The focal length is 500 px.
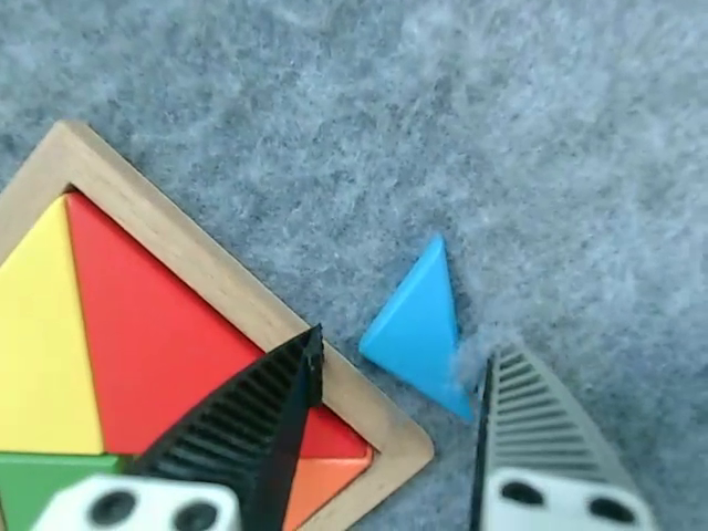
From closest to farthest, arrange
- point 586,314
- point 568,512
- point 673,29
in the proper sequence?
point 568,512
point 673,29
point 586,314

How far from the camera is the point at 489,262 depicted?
124mm

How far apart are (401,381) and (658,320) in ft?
0.219

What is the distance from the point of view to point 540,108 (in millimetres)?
113

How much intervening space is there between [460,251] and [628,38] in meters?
0.058

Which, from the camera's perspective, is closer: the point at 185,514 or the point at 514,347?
the point at 185,514

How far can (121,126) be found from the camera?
0.119 meters

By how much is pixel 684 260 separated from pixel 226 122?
114 mm

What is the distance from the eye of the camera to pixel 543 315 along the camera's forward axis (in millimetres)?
127

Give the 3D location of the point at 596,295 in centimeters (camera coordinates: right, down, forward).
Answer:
(6.1, 0.8, 12.5)

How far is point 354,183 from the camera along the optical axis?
0.394 ft

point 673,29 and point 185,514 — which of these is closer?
point 185,514

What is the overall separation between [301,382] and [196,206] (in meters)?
0.050

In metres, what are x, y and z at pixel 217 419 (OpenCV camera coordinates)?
(-0.026, 0.029, 0.095)

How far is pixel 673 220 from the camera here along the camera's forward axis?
0.388 ft

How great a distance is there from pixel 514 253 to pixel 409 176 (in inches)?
1.27

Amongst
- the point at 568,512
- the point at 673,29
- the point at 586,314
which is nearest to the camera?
the point at 568,512

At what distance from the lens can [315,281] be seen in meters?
0.128

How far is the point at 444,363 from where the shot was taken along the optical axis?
0.418 feet

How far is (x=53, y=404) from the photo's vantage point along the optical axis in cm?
13.7

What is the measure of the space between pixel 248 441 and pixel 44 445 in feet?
0.284

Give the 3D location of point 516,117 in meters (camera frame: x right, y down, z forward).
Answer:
(0.037, -0.033, 0.114)

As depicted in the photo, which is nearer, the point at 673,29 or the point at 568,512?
the point at 568,512
